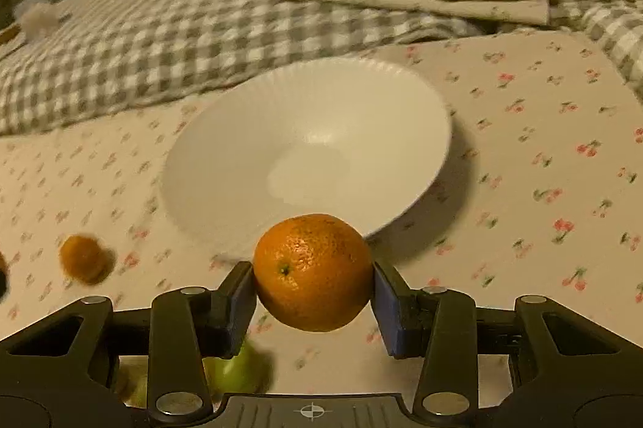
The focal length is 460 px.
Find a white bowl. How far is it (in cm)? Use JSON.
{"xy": [215, 155], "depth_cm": 36.4}
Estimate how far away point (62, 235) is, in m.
0.376
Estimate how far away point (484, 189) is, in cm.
29.4
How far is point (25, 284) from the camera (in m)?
0.339
